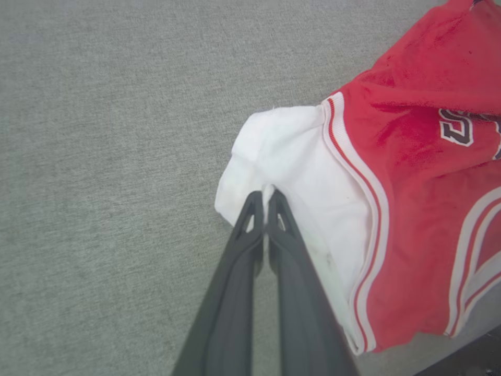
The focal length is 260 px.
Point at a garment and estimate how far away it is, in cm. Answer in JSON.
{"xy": [413, 219], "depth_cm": 16.4}
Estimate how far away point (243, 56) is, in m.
0.19
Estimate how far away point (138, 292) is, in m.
0.14
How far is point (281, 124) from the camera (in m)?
0.17
